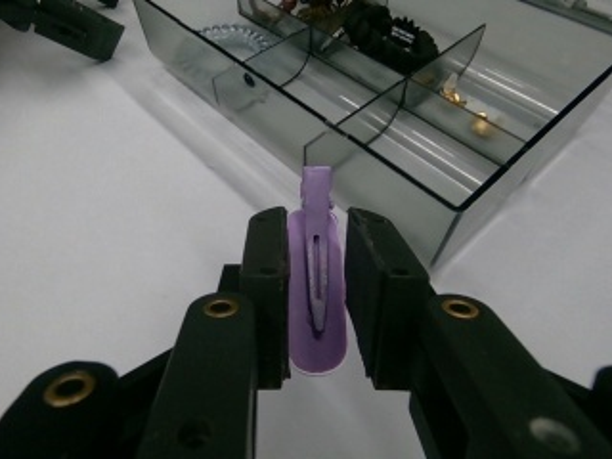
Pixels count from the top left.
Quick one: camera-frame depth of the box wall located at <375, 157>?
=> Seen from the camera, the box wall located at <375, 157> lies at a depth of 127 millimeters.
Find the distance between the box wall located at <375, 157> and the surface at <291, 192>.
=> The real-world distance between the box wall located at <375, 157> and the surface at <291, 192> is approximately 57 millimeters.
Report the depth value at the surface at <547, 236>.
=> The surface at <547, 236> appears at a camera distance of 165 millimeters.
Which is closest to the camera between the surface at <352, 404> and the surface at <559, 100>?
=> Between the surface at <352, 404> and the surface at <559, 100>, the lens is nearest to the surface at <352, 404>.
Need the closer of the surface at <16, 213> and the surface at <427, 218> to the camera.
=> Of the surface at <16, 213> and the surface at <427, 218>, the one in front from the camera's view is the surface at <427, 218>.
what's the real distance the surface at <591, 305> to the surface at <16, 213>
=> The actual distance between the surface at <591, 305> and the surface at <16, 213> is close to 227 millimeters.
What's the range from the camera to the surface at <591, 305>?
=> Along the camera's viewing axis, the surface at <591, 305> is 149 millimeters out.
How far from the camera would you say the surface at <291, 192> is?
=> From the viewpoint of this photo, the surface at <291, 192> is 177 millimeters away.
